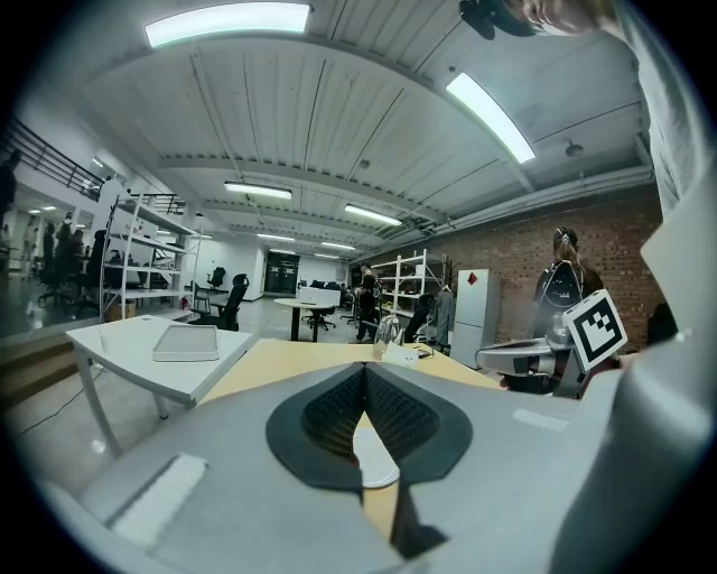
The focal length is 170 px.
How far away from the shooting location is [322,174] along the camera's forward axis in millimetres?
2436

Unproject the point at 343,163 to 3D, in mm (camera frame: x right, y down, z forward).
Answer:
(-257, -1775, 2199)

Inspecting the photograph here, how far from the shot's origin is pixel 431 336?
3176mm

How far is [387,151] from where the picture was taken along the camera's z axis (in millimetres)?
1907

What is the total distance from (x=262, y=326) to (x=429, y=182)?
13.906ft

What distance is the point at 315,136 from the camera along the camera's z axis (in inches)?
66.10

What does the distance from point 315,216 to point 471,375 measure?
14.966ft

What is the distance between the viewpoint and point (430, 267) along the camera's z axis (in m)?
3.941

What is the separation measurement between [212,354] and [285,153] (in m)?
2.640

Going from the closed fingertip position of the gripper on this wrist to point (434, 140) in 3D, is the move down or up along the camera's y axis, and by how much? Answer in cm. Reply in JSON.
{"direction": "up", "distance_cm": 176.4}

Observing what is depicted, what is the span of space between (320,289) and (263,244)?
12.178ft

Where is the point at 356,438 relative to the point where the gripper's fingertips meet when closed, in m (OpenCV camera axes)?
(-0.017, 0.298, 0.191)

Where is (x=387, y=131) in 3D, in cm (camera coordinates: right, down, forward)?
(30.6, -175.4, 156.7)

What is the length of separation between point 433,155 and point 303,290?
272.8 cm

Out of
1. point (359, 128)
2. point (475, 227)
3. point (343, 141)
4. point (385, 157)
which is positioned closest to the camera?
point (359, 128)

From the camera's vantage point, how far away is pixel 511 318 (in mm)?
2087

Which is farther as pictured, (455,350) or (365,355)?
(455,350)

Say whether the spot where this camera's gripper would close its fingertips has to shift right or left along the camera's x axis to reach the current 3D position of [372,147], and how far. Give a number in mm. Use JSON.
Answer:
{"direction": "right", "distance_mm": 145}

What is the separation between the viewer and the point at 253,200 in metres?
3.095

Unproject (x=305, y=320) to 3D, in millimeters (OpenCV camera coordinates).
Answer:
(-1508, 1020, 4424)

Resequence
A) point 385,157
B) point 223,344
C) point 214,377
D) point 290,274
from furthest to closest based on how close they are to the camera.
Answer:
point 290,274, point 385,157, point 223,344, point 214,377

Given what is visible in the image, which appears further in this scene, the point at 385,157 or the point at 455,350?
the point at 455,350

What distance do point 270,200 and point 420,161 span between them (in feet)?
10.581

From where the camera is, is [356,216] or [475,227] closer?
[475,227]

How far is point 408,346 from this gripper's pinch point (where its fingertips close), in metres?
0.965

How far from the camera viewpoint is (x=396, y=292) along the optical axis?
162.66 inches

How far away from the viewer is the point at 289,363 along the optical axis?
61.3 centimetres
